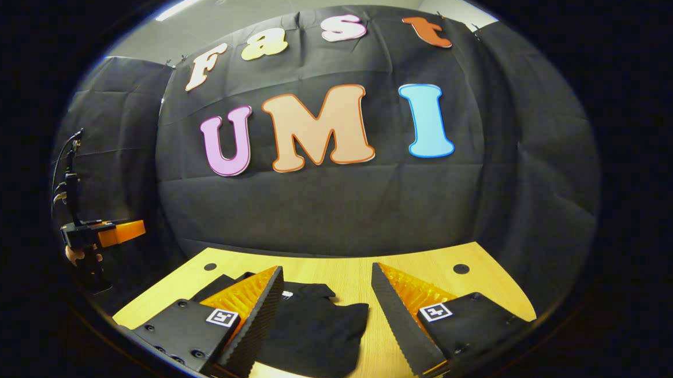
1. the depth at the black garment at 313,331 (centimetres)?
26.0 centimetres
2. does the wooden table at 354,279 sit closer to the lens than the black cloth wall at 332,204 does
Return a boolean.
true
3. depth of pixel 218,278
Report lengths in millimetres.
440 millimetres
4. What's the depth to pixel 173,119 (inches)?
24.7 inches
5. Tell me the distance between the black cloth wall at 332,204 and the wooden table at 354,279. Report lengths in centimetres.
29.0 centimetres
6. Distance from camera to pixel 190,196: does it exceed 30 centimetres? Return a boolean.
true
